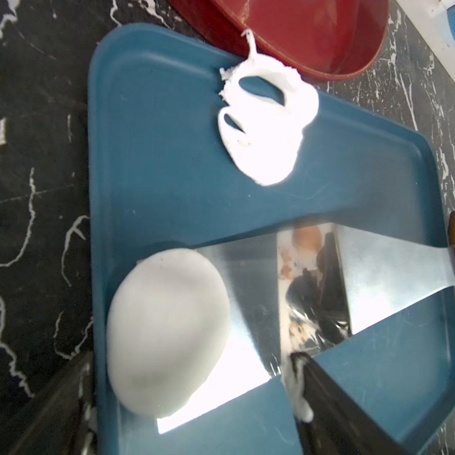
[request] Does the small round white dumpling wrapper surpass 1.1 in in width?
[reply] Yes
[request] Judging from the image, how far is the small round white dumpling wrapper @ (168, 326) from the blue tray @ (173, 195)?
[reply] 2.3 in
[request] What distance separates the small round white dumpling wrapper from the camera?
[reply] 4.3 in
